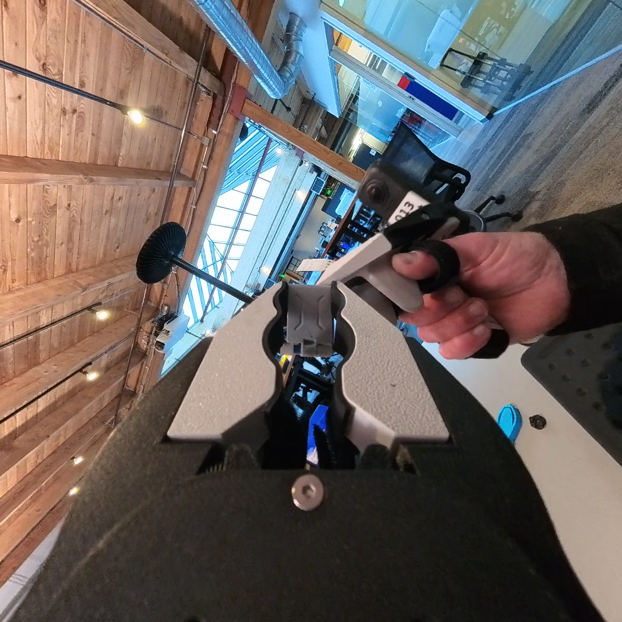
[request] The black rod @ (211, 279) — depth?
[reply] 161 cm
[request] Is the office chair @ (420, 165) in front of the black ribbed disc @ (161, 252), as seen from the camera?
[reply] No
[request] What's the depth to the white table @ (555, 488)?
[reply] 26 cm
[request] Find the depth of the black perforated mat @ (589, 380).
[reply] 26 cm
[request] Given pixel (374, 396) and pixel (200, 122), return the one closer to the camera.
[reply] Pixel (374, 396)
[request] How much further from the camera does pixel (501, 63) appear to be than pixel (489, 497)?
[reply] 295 cm
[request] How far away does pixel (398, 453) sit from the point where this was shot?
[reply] 6 cm
